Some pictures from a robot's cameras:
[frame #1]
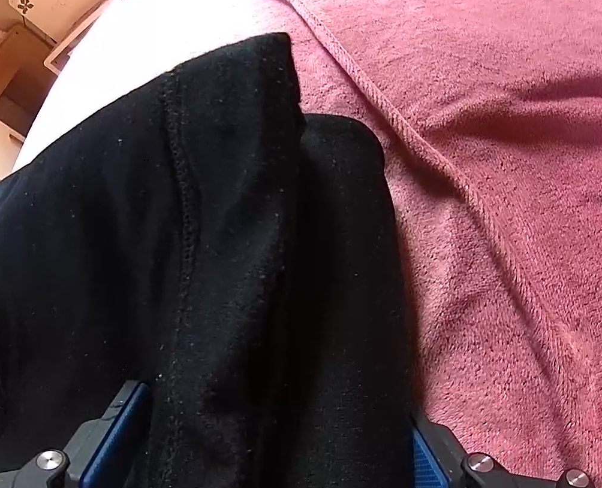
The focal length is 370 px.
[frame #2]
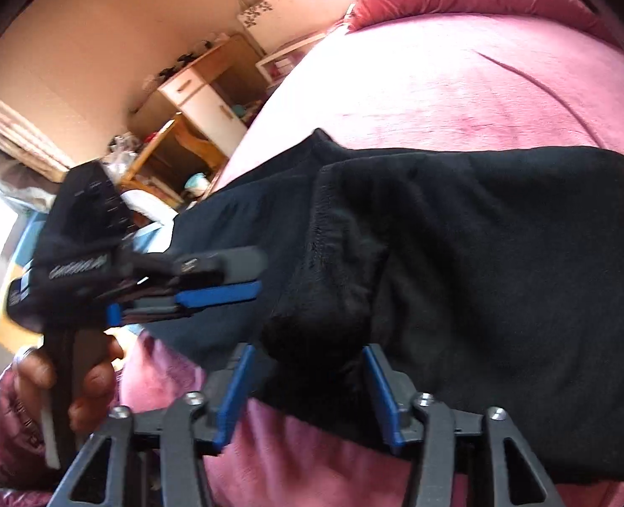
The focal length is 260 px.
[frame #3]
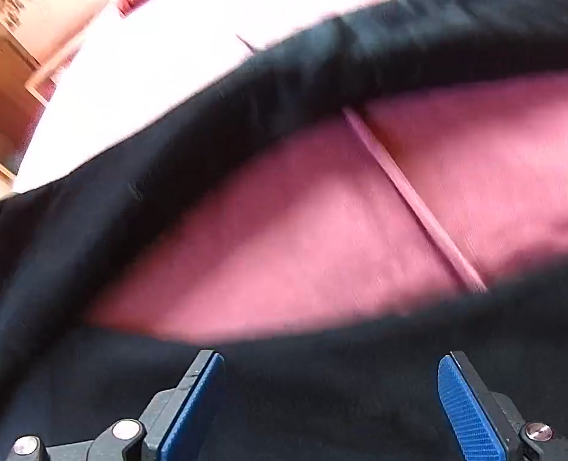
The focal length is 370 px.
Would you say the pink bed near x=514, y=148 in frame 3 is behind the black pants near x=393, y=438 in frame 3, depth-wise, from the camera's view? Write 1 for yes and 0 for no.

1

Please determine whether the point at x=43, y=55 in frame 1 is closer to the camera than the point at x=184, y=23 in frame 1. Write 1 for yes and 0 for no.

0

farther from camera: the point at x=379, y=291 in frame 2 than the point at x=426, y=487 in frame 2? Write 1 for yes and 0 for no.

1

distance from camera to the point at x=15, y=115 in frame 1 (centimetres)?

Around 164.1 cm

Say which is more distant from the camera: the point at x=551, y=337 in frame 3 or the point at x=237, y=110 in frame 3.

The point at x=237, y=110 in frame 3

